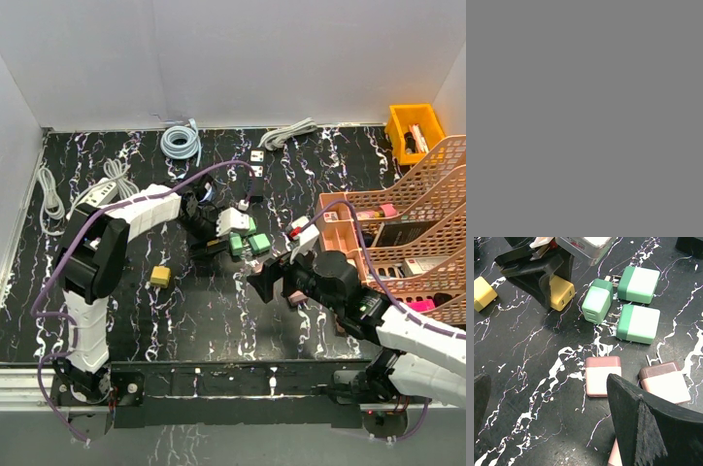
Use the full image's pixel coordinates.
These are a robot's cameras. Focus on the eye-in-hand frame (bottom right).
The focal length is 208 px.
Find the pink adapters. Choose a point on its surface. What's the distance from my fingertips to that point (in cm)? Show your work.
Where the fingertips would meet: at (547, 378), depth ≈ 14.9 cm
Pink adapters: at (602, 375), depth ≈ 24.0 cm
Forward = object depth − fingertip depth = 24.0 − 14.9 = 9.1 cm
Right of the fingertips ≈ 5.8 cm
Down from the fingertips ≈ 0.8 cm
Straight-line distance = √(forward² + right² + down²) = √(9.1² + 5.8² + 0.8²) = 10.8 cm
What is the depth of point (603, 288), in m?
0.261
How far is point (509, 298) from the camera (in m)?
0.348
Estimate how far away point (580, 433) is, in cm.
24.9
